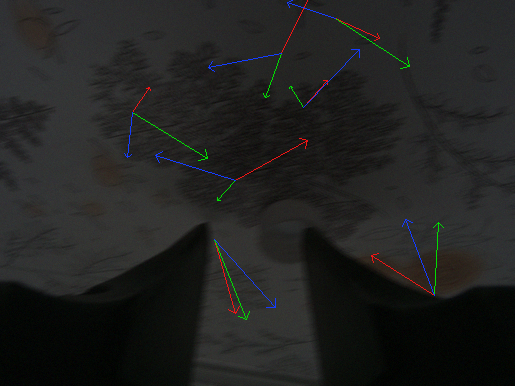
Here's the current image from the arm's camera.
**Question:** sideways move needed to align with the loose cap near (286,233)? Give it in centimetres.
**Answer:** 1.5 centimetres right

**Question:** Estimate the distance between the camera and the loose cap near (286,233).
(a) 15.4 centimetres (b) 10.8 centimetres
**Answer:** (a) 15.4 centimetres

